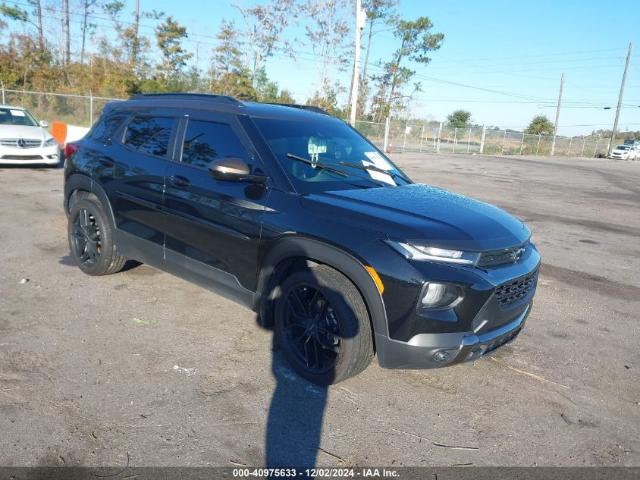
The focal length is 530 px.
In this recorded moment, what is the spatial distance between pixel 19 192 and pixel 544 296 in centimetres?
917

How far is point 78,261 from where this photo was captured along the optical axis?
5498 mm

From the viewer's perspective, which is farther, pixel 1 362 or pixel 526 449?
pixel 1 362

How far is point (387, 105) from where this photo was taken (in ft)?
176

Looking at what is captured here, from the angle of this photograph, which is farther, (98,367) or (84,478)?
(98,367)

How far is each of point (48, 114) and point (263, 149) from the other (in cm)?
2679

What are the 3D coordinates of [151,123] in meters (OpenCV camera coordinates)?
(-1.53, -1.05, 4.79)

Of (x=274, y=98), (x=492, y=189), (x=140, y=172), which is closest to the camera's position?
(x=140, y=172)

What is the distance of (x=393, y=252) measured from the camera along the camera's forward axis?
122 inches

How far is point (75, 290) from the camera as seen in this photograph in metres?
5.05

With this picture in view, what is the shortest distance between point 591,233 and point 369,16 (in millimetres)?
45369

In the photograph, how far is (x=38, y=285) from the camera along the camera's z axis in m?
5.13

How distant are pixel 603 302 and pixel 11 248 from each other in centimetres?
679

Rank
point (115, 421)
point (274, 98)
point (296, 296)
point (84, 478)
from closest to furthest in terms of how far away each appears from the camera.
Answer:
1. point (84, 478)
2. point (115, 421)
3. point (296, 296)
4. point (274, 98)

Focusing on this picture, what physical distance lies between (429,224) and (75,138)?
15235 mm

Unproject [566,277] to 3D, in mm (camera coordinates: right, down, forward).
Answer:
(3077, 472, 6596)

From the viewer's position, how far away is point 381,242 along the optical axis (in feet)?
10.3

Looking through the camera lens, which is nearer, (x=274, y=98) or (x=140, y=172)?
(x=140, y=172)

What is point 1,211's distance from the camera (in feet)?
26.8

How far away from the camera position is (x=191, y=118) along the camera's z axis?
4.42 meters

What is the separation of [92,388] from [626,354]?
4.12m

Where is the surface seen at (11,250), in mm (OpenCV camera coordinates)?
(-3613, 124, 6197)

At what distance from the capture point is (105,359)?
376 centimetres
